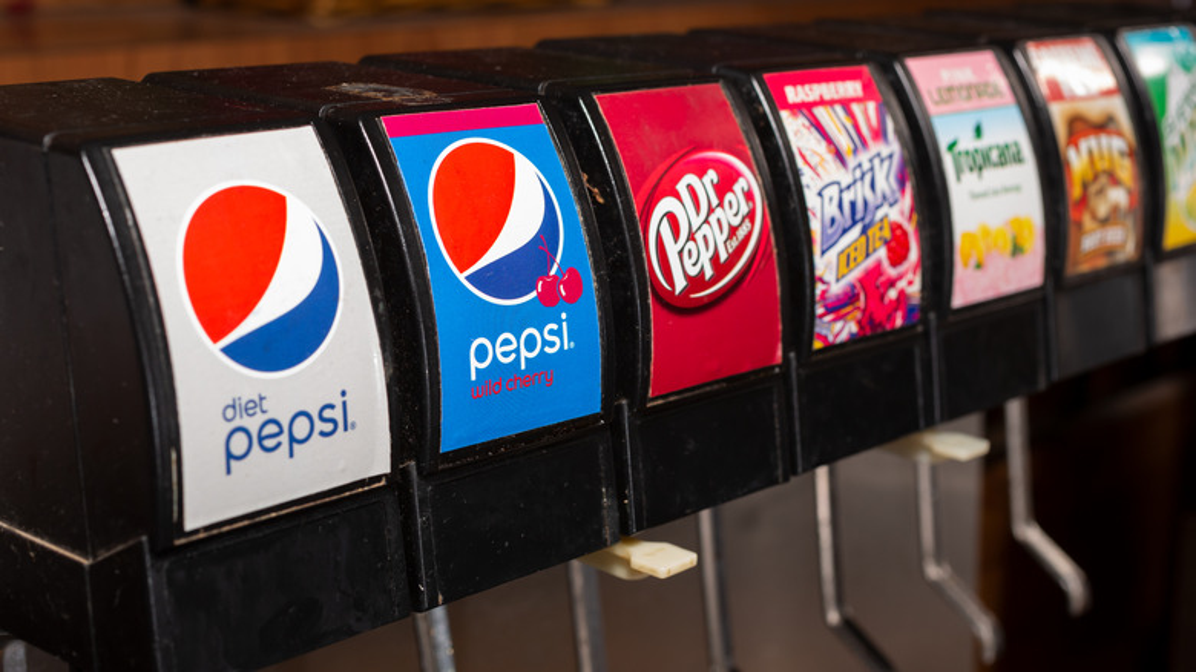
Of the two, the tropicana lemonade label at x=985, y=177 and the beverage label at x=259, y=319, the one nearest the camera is the beverage label.
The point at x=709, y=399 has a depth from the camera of 588 mm.
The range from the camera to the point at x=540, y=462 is 549 mm.
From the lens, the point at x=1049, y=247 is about 697 mm away.
